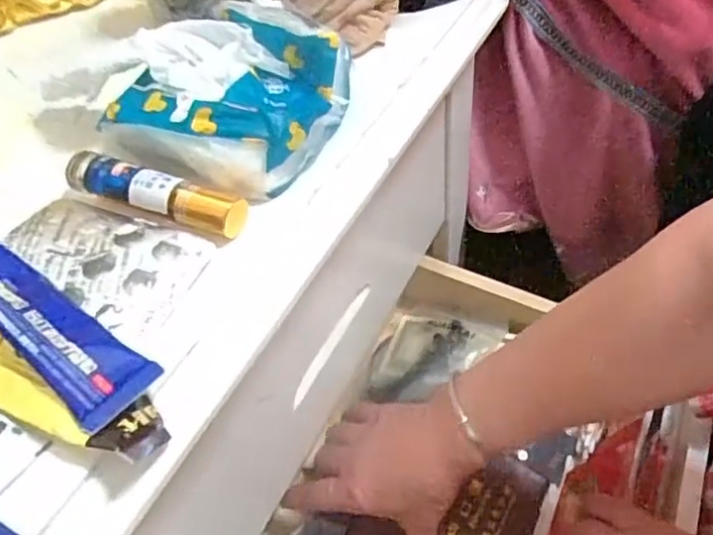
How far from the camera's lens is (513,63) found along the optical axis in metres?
0.542

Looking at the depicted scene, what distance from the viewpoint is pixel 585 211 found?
59.2 cm

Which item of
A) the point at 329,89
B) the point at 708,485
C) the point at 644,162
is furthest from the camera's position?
the point at 644,162

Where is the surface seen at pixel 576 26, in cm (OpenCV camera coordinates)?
(18.6, -20.3, 48.8)

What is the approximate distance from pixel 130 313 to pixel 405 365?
14.08 inches

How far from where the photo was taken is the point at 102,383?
24.2 cm

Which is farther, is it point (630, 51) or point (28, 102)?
point (630, 51)

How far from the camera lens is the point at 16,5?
418 millimetres

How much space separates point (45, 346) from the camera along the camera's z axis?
24.9 centimetres

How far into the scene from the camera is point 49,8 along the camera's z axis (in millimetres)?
423

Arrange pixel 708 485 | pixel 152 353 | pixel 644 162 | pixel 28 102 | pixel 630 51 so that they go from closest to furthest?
pixel 152 353 → pixel 28 102 → pixel 708 485 → pixel 630 51 → pixel 644 162

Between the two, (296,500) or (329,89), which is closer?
(329,89)

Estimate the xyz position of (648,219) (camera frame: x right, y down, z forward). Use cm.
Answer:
(27.7, -4.5, 55.6)

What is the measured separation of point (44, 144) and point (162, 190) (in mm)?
100

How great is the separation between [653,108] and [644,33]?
64 mm

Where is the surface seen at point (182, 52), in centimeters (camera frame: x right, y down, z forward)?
(-8.2, -10.7, 31.8)

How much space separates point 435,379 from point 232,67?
341 mm

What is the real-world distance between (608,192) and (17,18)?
0.479 meters

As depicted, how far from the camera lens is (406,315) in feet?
2.068

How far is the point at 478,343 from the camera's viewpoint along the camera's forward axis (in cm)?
56.8

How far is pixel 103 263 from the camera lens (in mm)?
288

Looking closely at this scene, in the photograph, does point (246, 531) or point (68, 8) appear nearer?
point (68, 8)

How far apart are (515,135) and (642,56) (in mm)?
145
